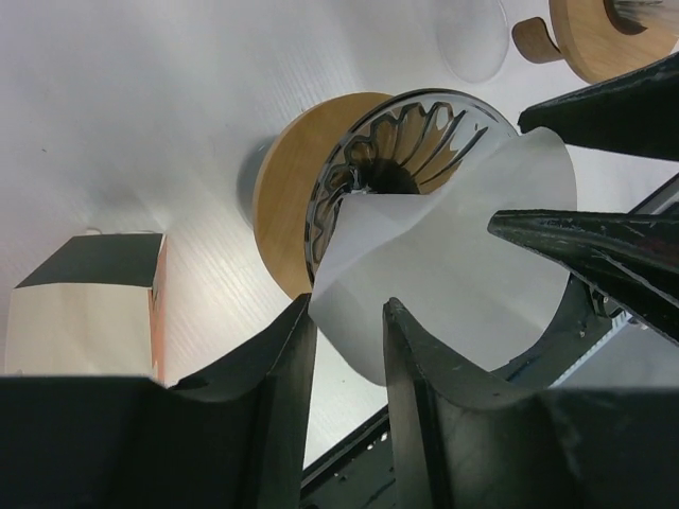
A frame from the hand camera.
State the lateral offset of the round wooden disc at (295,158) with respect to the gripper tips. Around 2.5 cm left.
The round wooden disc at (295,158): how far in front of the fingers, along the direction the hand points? 7.8 cm forward.
